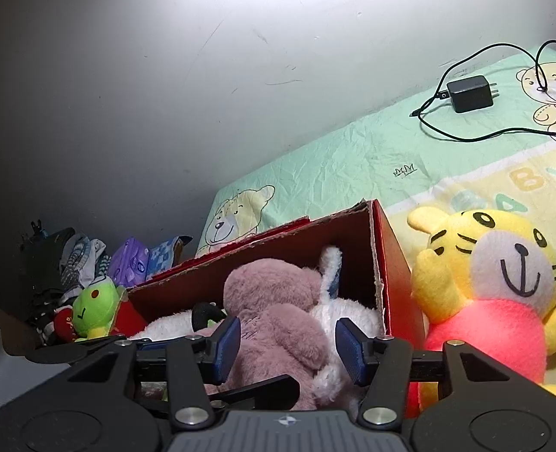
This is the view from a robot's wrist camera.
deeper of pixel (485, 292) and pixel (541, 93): pixel (541, 93)
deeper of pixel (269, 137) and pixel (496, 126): pixel (269, 137)
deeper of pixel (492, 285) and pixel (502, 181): pixel (502, 181)
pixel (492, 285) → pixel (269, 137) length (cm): 50.8
